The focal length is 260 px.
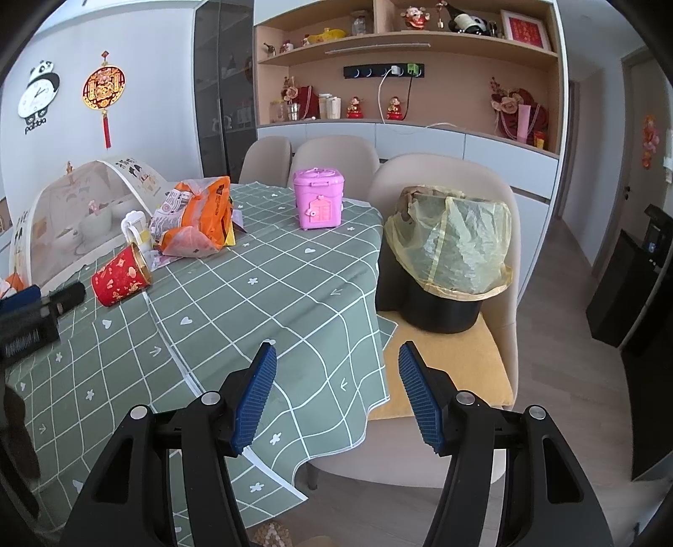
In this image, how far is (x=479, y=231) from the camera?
37.9 cm

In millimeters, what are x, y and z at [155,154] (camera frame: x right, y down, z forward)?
(-1478, -1047, 1546)

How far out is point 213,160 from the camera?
1.810 metres

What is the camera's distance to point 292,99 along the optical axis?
1399 millimetres

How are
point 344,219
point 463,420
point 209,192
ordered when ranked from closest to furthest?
point 463,420, point 209,192, point 344,219

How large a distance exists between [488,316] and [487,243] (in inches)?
10.81

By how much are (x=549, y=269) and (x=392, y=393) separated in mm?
2152

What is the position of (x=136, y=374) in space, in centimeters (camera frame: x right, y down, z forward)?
(-19.8, 9.0, 18.8)

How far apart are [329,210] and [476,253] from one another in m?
0.256

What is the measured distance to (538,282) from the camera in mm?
1567

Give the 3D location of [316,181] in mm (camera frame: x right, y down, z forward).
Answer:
(-33, -156, 382)

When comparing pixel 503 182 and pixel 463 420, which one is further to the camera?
pixel 503 182

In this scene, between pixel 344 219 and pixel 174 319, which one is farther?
pixel 344 219

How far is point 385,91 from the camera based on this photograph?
1.143 meters

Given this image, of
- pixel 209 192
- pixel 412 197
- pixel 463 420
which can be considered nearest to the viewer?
pixel 463 420

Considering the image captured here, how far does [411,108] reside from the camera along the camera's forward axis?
1133 mm

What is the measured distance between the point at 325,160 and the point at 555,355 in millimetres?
1580

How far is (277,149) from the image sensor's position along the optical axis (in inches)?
46.42

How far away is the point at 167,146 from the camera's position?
5.265 feet

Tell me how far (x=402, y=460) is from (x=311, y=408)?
341 mm

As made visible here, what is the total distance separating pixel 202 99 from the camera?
59.64 inches

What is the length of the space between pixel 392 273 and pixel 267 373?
1.539ft

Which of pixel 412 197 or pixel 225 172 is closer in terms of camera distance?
pixel 412 197
